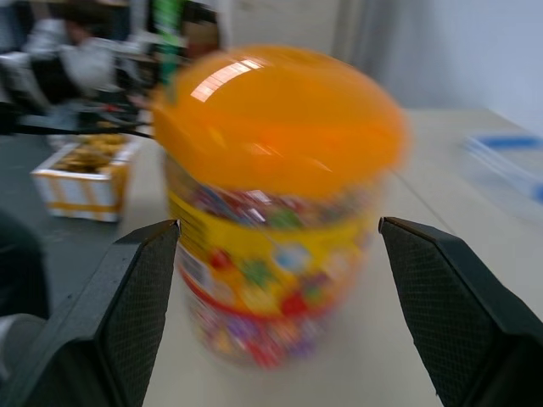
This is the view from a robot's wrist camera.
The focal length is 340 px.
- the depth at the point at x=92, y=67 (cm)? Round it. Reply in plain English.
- From the lens, the point at x=92, y=67 is about 34 cm away.
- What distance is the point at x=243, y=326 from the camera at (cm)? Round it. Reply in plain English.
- The point at x=243, y=326 is at a depth of 21 cm.
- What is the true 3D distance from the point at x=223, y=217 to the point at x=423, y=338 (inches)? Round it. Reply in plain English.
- The distance from the point at x=223, y=217 to the point at x=423, y=338 is 4 in.
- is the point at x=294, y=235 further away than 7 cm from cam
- yes
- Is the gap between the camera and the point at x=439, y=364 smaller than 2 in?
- no
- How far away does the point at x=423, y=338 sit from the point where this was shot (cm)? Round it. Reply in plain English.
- The point at x=423, y=338 is at a depth of 8 cm.
